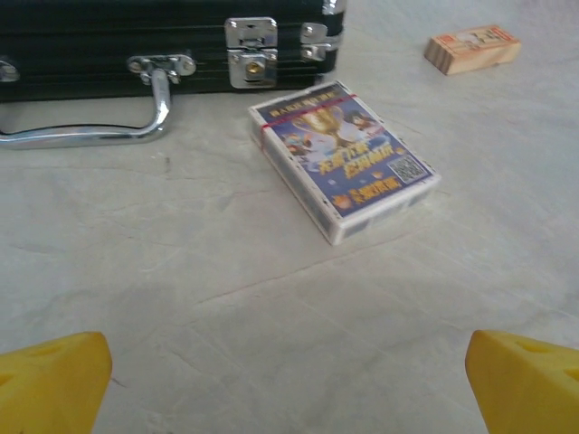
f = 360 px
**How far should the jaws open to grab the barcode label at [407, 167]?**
About 13 mm.

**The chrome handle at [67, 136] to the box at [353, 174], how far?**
Estimated: 154 mm.

